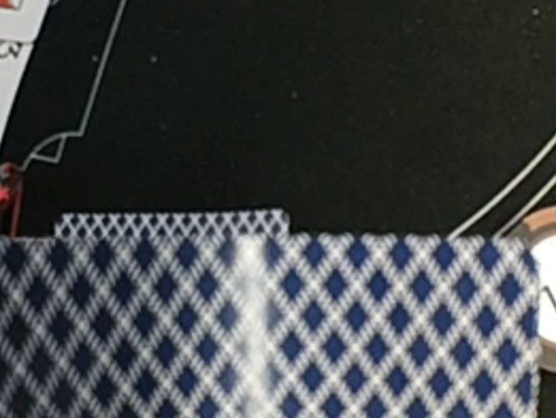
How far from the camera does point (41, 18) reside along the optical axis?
0.193m

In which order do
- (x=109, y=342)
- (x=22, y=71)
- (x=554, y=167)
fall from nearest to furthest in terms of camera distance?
(x=109, y=342), (x=554, y=167), (x=22, y=71)

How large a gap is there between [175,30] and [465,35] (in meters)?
0.077

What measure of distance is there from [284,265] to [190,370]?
1.3 cm

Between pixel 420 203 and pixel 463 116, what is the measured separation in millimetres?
25

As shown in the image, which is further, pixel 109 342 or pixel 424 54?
pixel 424 54

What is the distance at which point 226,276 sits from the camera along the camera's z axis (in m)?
0.063

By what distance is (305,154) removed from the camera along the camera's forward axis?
17.8 cm

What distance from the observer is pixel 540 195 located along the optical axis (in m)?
0.169

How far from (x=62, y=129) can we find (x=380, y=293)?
0.142 metres

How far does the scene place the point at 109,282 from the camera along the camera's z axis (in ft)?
0.201

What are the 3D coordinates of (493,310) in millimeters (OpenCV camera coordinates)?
(20, 9, 65)

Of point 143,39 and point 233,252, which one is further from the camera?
point 143,39

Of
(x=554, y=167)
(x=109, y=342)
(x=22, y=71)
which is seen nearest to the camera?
(x=109, y=342)

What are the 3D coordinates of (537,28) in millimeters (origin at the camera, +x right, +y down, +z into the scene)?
(69, -48, 178)

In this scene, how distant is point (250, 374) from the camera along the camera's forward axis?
0.063 m

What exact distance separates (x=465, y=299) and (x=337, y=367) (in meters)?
0.013

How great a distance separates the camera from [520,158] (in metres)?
0.172

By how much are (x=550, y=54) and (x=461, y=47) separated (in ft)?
0.079

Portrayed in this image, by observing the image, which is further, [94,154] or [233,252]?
[94,154]

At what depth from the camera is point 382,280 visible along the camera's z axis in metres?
0.065

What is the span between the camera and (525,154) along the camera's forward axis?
0.172 metres

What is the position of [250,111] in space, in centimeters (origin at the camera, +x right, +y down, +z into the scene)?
(-0.7, -2.5, 18.2)
